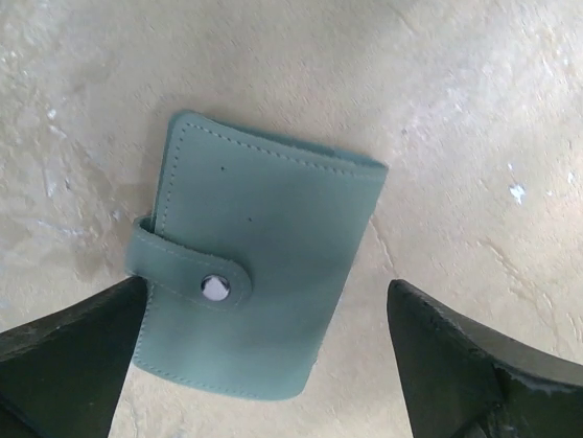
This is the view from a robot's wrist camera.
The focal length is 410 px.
**Question:** distance camera pixel (274, 313)
Report lengths in millimetres.
**Answer:** 154 mm

**Question:** What's the distance from my viewpoint to pixel (537, 231) in millimetres?
**Answer:** 175 mm

**Question:** Distance, pixel (0, 96) to pixel (272, 72) in millimetres?
**Answer:** 88 mm

**Question:** Is pixel (47, 354) nearer to the point the photo was taken from than pixel (185, 257)?
**Answer:** yes

**Question:** In this picture, how far from the camera is pixel (0, 96) in millimetres?
**Answer:** 128 mm

**Question:** Of pixel (272, 72) and pixel (517, 345), which is a longer way from the camera?
**Answer:** pixel (272, 72)

